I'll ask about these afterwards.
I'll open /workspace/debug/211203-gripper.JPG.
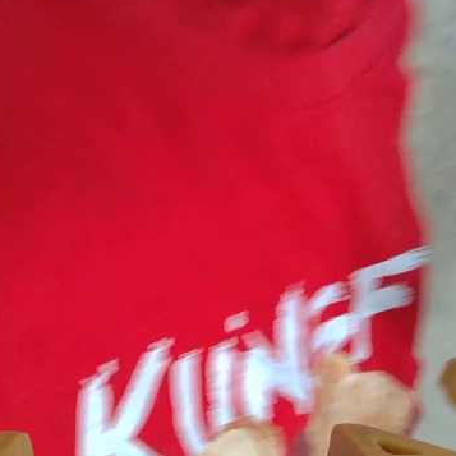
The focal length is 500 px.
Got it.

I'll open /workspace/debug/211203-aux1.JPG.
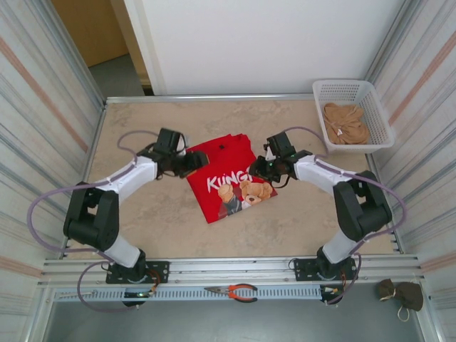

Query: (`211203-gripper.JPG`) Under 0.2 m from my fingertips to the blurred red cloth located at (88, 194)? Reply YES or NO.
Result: YES
